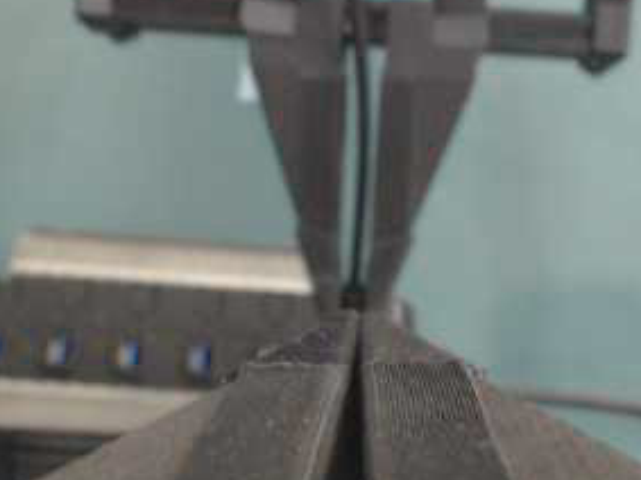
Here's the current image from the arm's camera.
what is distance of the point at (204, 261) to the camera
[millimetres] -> Close to 473mm.
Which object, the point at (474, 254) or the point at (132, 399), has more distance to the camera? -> That's the point at (474, 254).
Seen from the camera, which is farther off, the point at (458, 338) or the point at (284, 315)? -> The point at (458, 338) is the more distant one.
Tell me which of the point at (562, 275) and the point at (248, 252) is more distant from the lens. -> The point at (562, 275) lies farther out.
